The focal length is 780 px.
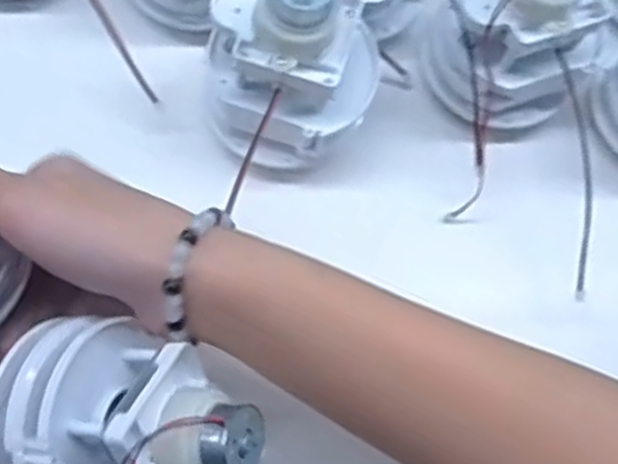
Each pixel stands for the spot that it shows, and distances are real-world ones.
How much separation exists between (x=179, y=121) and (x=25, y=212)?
11.3cm

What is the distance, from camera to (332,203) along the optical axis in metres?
0.354

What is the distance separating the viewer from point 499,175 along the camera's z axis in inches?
14.14

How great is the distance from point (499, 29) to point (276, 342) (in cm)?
16.5

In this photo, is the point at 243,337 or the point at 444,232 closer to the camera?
the point at 243,337

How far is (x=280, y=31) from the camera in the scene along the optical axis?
11.45 inches

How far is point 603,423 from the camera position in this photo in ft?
0.757

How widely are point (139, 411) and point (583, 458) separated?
12.9 cm

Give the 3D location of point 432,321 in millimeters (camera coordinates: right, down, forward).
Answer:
(38, 28, 245)

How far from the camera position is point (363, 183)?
35.7 centimetres

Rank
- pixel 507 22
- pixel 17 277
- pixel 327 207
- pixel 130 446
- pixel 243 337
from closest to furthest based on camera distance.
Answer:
pixel 130 446 → pixel 243 337 → pixel 17 277 → pixel 507 22 → pixel 327 207

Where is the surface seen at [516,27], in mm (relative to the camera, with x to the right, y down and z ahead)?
(82, -81, 321)

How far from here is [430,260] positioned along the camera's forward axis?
14.24 inches

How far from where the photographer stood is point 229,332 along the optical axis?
24.5cm

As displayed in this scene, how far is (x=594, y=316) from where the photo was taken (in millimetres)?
359

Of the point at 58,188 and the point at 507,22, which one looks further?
the point at 507,22

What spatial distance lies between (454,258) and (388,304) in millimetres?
124

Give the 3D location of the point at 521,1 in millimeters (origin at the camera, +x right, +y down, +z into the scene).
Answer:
(81, -88, 313)

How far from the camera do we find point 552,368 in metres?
0.237

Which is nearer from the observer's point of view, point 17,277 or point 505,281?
point 17,277

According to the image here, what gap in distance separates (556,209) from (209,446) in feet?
0.660

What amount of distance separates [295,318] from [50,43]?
19.4 cm

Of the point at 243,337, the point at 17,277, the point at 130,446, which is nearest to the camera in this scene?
the point at 130,446
